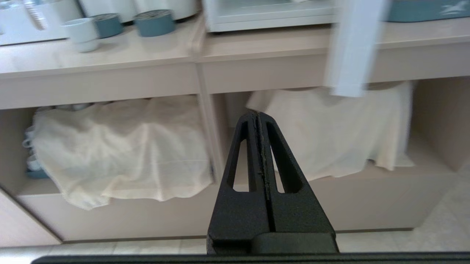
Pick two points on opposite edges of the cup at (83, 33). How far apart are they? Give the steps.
Real span ≈ 7.0 cm
Edge pixels: (70, 39), (96, 29)
Span in the image = √((96 − 70)² + (39 − 29)²) = 28 px
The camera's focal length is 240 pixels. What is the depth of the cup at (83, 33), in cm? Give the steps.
Depth = focal length × real span / span in the image = 240 × 7.0 / 28 = 60.0 cm
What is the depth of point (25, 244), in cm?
113.5
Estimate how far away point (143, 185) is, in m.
0.887
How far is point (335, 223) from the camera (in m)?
1.040
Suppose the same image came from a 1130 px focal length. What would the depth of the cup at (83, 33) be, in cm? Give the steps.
Depth = focal length × real span / span in the image = 1130 × 7.0 / 28 = 282.5 cm
